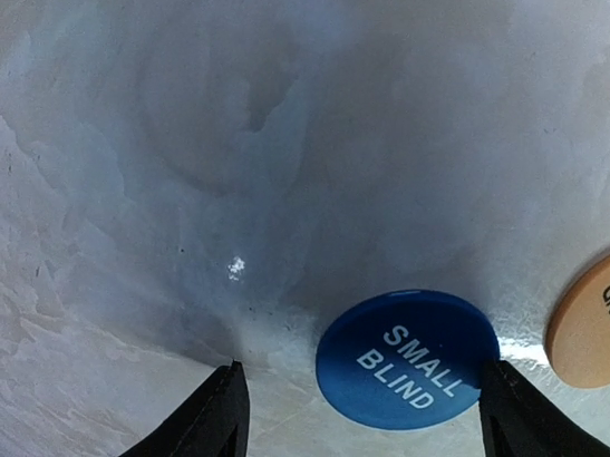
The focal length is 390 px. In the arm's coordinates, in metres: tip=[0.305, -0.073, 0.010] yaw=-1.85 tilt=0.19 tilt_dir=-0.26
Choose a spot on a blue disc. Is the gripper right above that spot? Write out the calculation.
Blue disc: pixel (403, 357)
Going straight down, the gripper lands at: (362, 385)
Gap right in the picture ~ 0.010 m
Gap up in the picture ~ 0.009 m
Picture right, in the arm's axes = (cos(yaw), sin(yaw)) = (cos(-1.85), sin(-1.85)) = (-0.276, -0.961)
Picture up, in the arm's axes = (-sin(yaw), cos(yaw)) = (0.961, -0.276)
Move = gap right * picture right + gap up * picture up = 0.010 * (-0.276, -0.961) + 0.009 * (0.961, -0.276) = (0.006, -0.012) m
Target = tip + move = (0.305, -0.073) + (0.006, -0.012) = (0.311, -0.085) m
Length of the move = sqrt(0.006**2 + (-0.012)**2) = 0.013 m
Lined up (within 0.02 m)? 0.013 < 0.02, so yes
